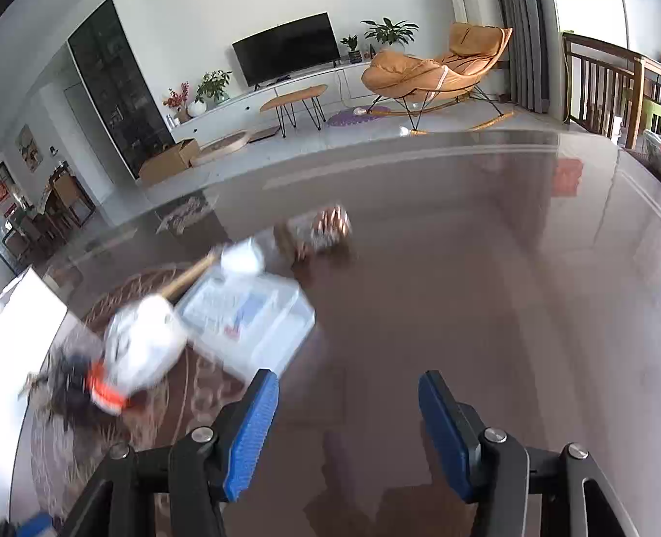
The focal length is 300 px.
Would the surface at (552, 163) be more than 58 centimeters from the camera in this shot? No.
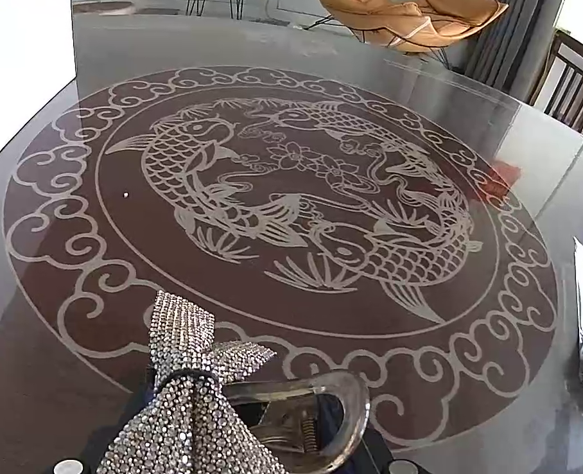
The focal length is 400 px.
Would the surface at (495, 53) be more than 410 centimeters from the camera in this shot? No.
